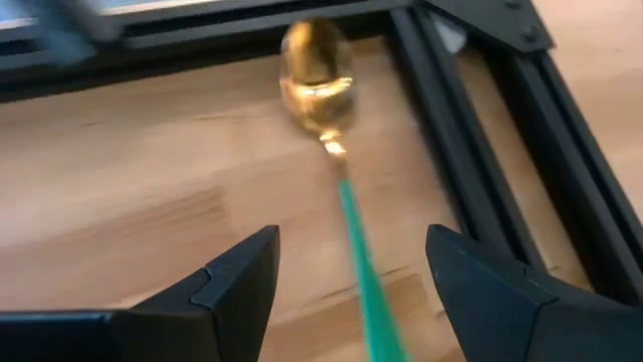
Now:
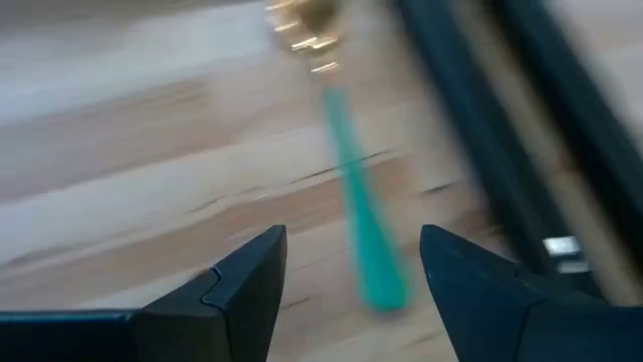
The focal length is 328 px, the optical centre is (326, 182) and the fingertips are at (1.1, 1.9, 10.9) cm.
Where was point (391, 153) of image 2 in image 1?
[407, 270]
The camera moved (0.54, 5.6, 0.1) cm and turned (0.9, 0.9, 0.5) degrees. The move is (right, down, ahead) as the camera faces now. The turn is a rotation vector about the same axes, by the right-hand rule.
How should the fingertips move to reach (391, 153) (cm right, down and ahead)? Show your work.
Same point in image 1: (407, 270)
Lens distortion: small
Without the rotation = (407, 270) rotated by (-0.9, -0.9, -0.5) degrees = (403, 275)
Shift in y = 275 - 153 = 122 px
Pixels from centre = 275 - 182 = 93 px
Depth = (focal length × move down - pixels from centre × move ahead) / shift = (328 × 5.6 - 93 × 0.1) / 122 = (1836.8 - 9.3) / 122 = 1827.5 / 122 = 15.0 cm
Right of the camera = (x - centre x) × depth / focal length = (391 - 326) × 15.0 / 328 = 3.0 cm
Down from the camera = (y - centre y) × depth / focal length = (153 - 182) × 15.0 / 328 = -1.3 cm
From the fingertips = (right, down, depth) - fingertips = (3.0, -1.3, 15.0) - (1.1, 1.9, 10.9) = (1.9, -3.2, 4.1) cm
Is that point where the fingertips would close? no
